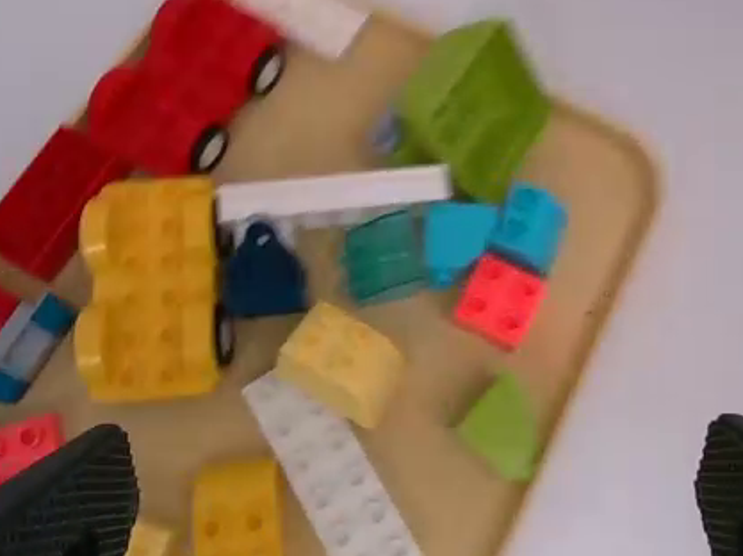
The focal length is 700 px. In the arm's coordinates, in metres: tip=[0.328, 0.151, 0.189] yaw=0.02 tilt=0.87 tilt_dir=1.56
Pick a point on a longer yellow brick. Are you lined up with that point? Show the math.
Longer yellow brick: pixel (243, 546)
Going straight down, the gripper lands at: (403, 495)
Error right in the image ~ -0.063 m
Error up in the image ~ -0.019 m
Image right, in the arm's axes = (cos(yaw), sin(yaw)) = (cos(0.02), sin(0.02)) = (1.000, 0.020)
Image up, in the arm's axes = (-sin(yaw), cos(yaw)) = (-0.020, 1.000)
Move = error right * image right + error up * image up = -0.063 * (1.000, 0.020) + (-0.019) * (-0.020, 1.000) = (-0.063, -0.020) m
New position = tip + move = (0.328, 0.151) + (-0.063, -0.020) = (0.265, 0.131) m
Distance to move = sqrt((-0.063)**2 + (-0.020)**2) = 0.066 m
Lined up (within 0.02 m)? 0.066 >= 0.02, so no
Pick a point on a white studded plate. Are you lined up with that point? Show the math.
White studded plate: pixel (332, 485)
Going straight down, the gripper lands at: (403, 495)
Error right in the image ~ -0.030 m
Error up in the image ~ 0.005 m
Image right, in the arm's axes = (cos(yaw), sin(yaw)) = (cos(0.02), sin(0.02)) = (1.000, 0.020)
Image up, in the arm's axes = (-sin(yaw), cos(yaw)) = (-0.020, 1.000)
Move = error right * image right + error up * image up = -0.030 * (1.000, 0.020) + 0.005 * (-0.020, 1.000) = (-0.030, 0.004) m
New position = tip + move = (0.328, 0.151) + (-0.030, 0.004) = (0.298, 0.155) m
Distance to move = sqrt((-0.030)**2 + 0.004**2) = 0.030 m
Lined up (within 0.02 m)? 0.030 >= 0.02, so no
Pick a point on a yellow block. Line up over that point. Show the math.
Yellow block: pixel (341, 366)
Going straight down, the gripper lands at: (403, 495)
Error right in the image ~ -0.026 m
Error up in the image ~ 0.050 m
Image right, in the arm's axes = (cos(yaw), sin(yaw)) = (cos(0.02), sin(0.02)) = (1.000, 0.020)
Image up, in the arm's axes = (-sin(yaw), cos(yaw)) = (-0.020, 1.000)
Move = error right * image right + error up * image up = -0.026 * (1.000, 0.020) + 0.050 * (-0.020, 1.000) = (-0.027, 0.049) m
New position = tip + move = (0.328, 0.151) + (-0.027, 0.049) = (0.301, 0.200) m
Distance to move = sqrt((-0.027)**2 + 0.049**2) = 0.056 m
Lined up already (within 0.02 m)? 0.056 >= 0.02, so no
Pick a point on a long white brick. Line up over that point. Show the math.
Long white brick: pixel (332, 195)
Going straight down, the gripper lands at: (403, 495)
Error right in the image ~ -0.032 m
Error up in the image ~ 0.120 m
Image right, in the arm's axes = (cos(yaw), sin(yaw)) = (cos(0.02), sin(0.02)) = (1.000, 0.020)
Image up, in the arm's axes = (-sin(yaw), cos(yaw)) = (-0.020, 1.000)
Move = error right * image right + error up * image up = -0.032 * (1.000, 0.020) + 0.120 * (-0.020, 1.000) = (-0.034, 0.119) m
New position = tip + move = (0.328, 0.151) + (-0.034, 0.119) = (0.294, 0.270) m
Distance to move = sqrt((-0.034)**2 + 0.119**2) = 0.124 m
Lined up already (within 0.02 m)? 0.124 >= 0.02, so no
